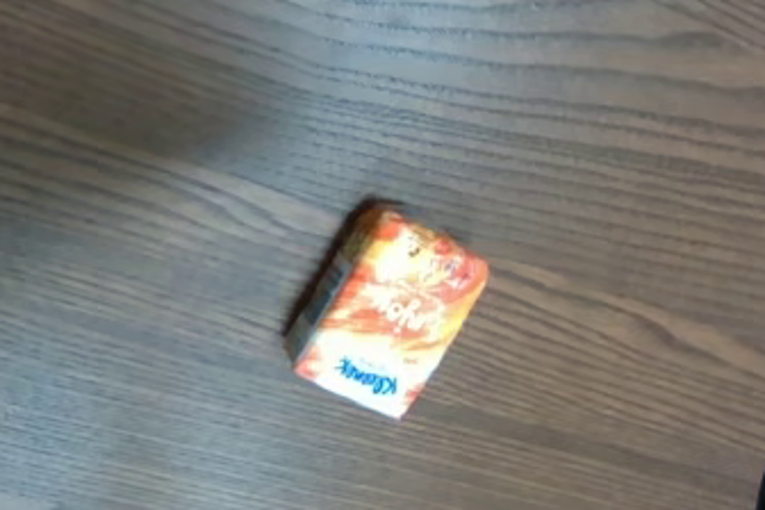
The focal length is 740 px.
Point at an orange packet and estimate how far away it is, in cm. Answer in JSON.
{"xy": [399, 285], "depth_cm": 28.4}
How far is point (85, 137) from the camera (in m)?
0.273
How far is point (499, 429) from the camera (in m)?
0.348
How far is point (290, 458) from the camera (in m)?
0.333
